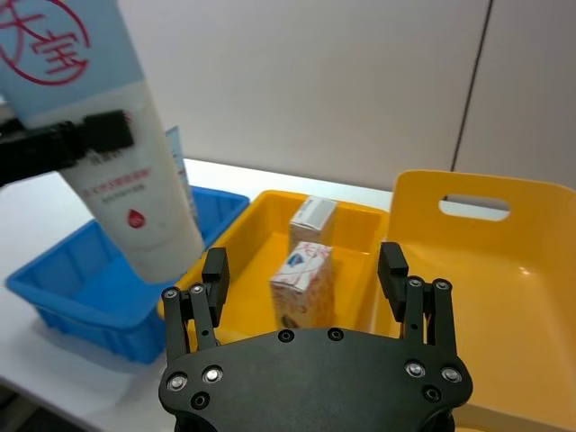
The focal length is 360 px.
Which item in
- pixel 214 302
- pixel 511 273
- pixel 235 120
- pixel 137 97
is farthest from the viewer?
pixel 235 120

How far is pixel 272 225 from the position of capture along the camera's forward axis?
1.639ft

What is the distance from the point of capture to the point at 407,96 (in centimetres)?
49.0

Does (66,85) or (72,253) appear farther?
(72,253)

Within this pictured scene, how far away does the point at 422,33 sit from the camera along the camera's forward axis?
436mm

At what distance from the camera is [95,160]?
18.2 centimetres

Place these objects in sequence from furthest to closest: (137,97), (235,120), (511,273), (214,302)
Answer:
(235,120), (511,273), (137,97), (214,302)

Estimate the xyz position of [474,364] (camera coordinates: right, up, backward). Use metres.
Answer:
(0.171, -0.138, -0.323)

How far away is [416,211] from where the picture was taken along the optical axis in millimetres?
415

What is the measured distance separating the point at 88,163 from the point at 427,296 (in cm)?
17.5

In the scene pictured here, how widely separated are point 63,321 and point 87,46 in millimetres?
319

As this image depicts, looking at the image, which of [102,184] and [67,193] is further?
[67,193]

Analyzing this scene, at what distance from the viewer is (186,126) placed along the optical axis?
0.688 m

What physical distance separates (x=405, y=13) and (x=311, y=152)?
0.829 ft

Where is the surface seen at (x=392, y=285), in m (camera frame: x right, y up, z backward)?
(0.048, -0.033, -0.163)

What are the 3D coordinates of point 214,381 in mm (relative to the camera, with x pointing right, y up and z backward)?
(-23, -50, -106)

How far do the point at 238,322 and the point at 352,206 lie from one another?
0.200 metres

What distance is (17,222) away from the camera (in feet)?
1.871

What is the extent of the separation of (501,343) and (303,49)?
0.442 metres

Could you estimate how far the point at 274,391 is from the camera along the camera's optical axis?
100mm

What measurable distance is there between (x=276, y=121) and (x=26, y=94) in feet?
1.533

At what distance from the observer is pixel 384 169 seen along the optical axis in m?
0.579

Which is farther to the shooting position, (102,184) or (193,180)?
(193,180)
